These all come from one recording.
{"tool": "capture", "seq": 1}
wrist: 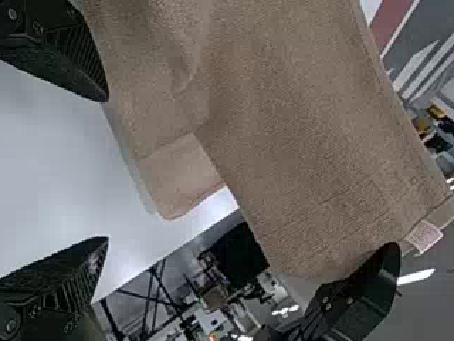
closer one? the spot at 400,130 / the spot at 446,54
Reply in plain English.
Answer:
the spot at 400,130
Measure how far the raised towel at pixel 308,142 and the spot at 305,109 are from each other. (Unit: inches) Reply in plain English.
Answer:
approx 1.0 inches
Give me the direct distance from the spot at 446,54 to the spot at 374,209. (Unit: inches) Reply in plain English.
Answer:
I'd say 227.1 inches.
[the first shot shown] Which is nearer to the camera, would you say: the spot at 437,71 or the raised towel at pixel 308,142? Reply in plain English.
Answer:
The raised towel at pixel 308,142 is in front.
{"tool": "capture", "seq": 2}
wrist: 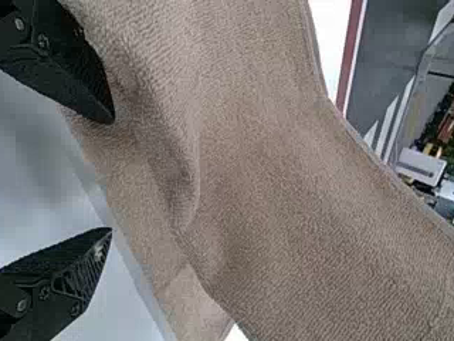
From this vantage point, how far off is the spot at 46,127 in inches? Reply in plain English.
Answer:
Approximately 6.4 inches.
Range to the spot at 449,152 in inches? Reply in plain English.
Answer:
Roughly 334.5 inches.
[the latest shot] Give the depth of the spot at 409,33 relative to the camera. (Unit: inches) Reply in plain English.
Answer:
The camera is 161.5 inches from the spot at 409,33.
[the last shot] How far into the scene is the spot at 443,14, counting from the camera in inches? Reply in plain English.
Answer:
Roughly 215.6 inches.
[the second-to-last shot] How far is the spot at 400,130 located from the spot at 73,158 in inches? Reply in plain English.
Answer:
Straight line: 11.3 inches.
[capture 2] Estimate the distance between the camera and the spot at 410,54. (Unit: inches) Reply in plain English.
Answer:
Roughly 181.0 inches.
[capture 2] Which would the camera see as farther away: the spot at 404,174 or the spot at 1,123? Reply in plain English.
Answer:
The spot at 404,174.
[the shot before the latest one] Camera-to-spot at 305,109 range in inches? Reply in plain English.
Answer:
Its depth is about 9.2 inches.
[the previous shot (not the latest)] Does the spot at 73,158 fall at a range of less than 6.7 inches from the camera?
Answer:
no
